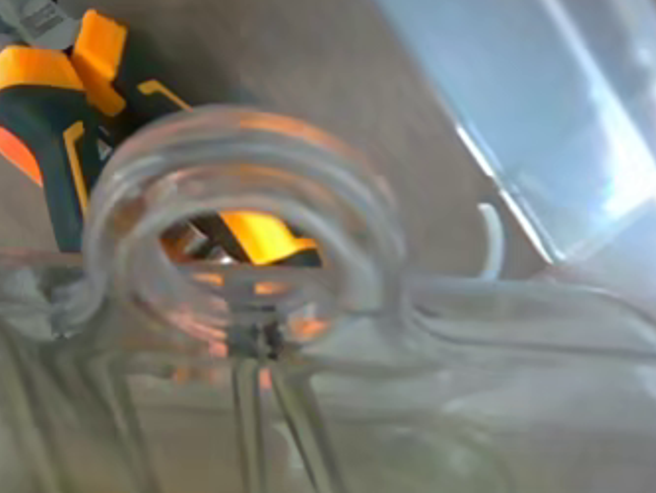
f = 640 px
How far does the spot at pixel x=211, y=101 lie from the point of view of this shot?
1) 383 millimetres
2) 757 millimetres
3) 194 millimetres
3)

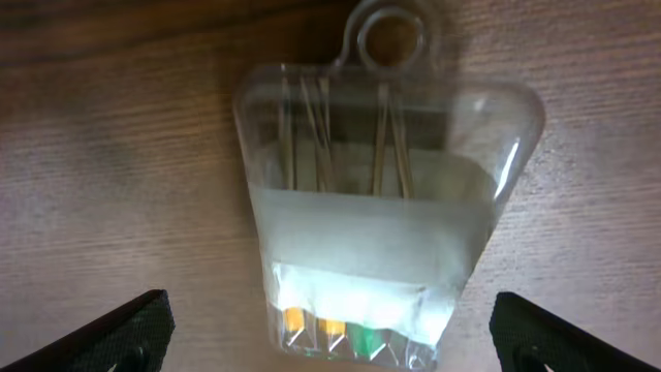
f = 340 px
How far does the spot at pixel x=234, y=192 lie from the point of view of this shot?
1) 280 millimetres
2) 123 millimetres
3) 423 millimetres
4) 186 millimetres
2)

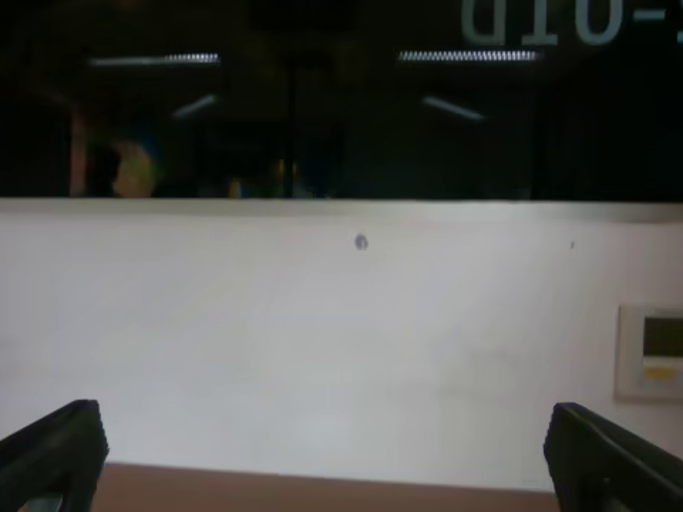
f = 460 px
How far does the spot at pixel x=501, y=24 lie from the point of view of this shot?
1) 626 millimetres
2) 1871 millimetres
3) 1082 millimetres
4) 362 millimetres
1)

